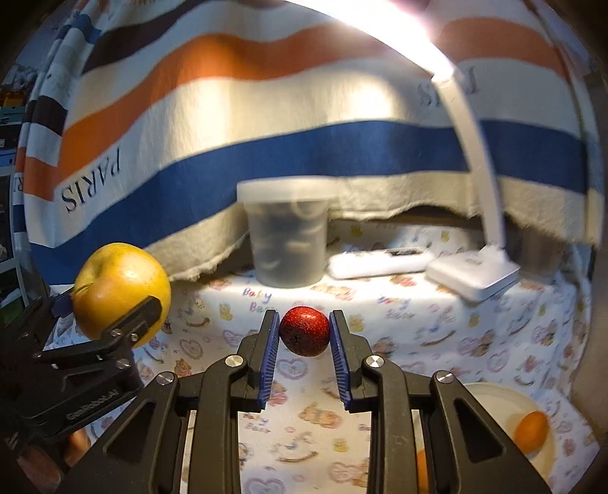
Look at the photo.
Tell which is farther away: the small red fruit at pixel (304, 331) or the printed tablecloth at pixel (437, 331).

the printed tablecloth

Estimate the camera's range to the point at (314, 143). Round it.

10 inches

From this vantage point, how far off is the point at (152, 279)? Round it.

6 inches

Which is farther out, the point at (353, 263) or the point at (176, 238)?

the point at (353, 263)

